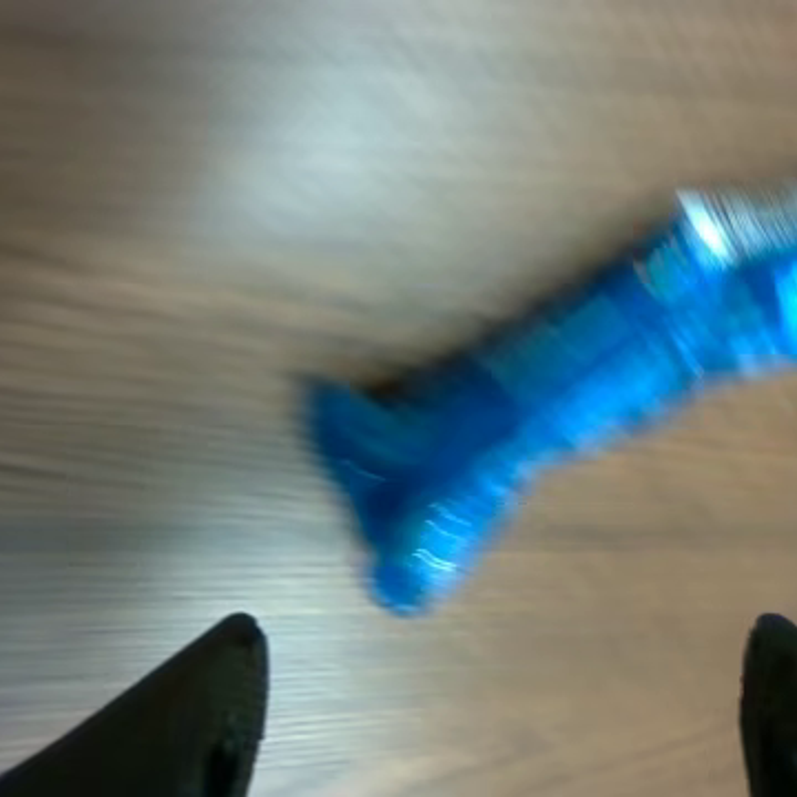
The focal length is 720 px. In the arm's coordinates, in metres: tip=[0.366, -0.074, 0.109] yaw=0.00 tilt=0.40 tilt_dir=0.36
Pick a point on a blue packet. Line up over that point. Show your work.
Blue packet: pixel (753, 291)
Going straight down, the gripper lands at: (343, 409)
Error right in the picture ≈ 0.114 m
Error up in the picture ≈ 0.029 m
Picture right, in the arm's axes = (cos(yaw), sin(yaw)) = (cos(0.00), sin(0.00)) = (1.000, 0.000)
Picture up, in the arm's axes = (-sin(yaw), cos(yaw)) = (0.000, 1.000)
Move = error right * picture right + error up * picture up = 0.114 * (1.000, 0.000) + 0.029 * (0.000, 1.000) = (0.114, 0.029) m
Target = tip + move = (0.366, -0.074) + (0.114, 0.029) = (0.480, -0.045) m
Distance to move = sqrt(0.114^2 + 0.029^2) = 0.118 m
Lined up to begin with (within 0.02 m)? 0.118 >= 0.02, so no
